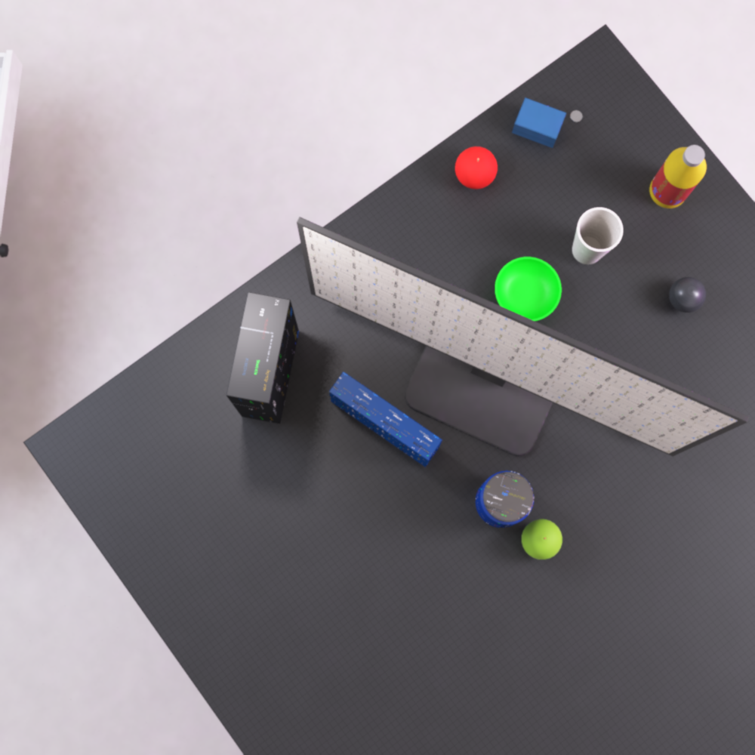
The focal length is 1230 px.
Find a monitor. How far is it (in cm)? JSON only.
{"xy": [502, 358], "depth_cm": 170.2}
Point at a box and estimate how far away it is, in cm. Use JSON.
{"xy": [384, 419], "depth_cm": 183.8}
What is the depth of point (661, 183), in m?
1.94
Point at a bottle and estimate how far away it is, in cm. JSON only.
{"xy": [678, 177], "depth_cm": 188.0}
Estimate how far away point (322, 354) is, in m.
1.96
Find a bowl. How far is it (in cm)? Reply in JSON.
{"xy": [528, 288], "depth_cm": 197.3}
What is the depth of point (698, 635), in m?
1.88
